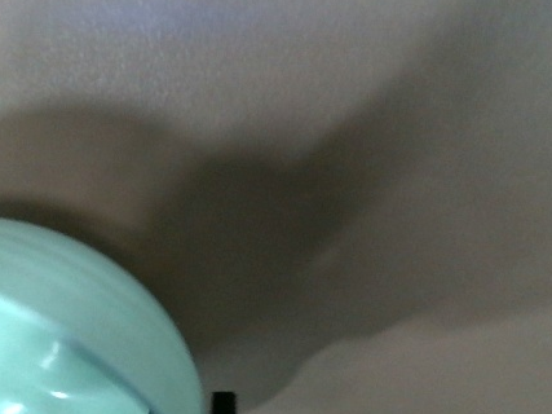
Estimate the camera's range to the spot at 85,88. Use a full sentence.

The spot at 85,88 appears at a camera distance of 0.132 m.

Say how far the spot at 242,113 is from the spot at 168,188. Use a full sentence.

The distance from the spot at 242,113 to the spot at 168,188 is 0.031 m.

I'm trying to tell which is farther from the camera, the spot at 168,188 or the spot at 502,9. Use a full sentence.

Measured from the camera, the farther of the spot at 168,188 and the spot at 502,9 is the spot at 168,188.

